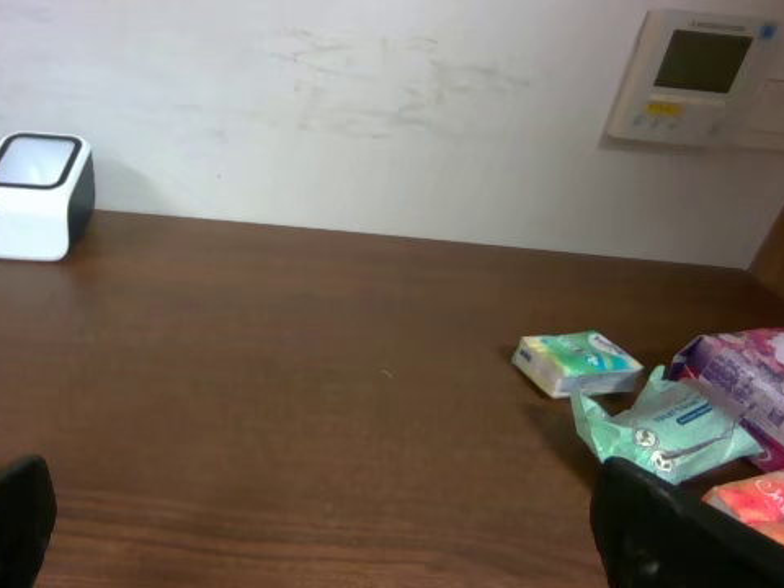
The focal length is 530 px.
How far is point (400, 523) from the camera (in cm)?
28.7
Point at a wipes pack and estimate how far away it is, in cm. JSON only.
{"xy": [660, 422], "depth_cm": 31.7}
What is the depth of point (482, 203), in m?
0.628
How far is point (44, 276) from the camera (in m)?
0.476
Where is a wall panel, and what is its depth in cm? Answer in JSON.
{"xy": [704, 74], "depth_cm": 55.9}
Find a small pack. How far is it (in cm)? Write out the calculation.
Position in the image: (579, 361)
Edge pixels: (519, 368), (636, 359)
Apparent size = sqrt((636 - 519)^2 + (368 - 359)^2) = 117 px
Physical size ≈ 8.5 cm
Distance = focal length * physical size / apparent size = 530 * 8.5 / 117 = 38.5 cm
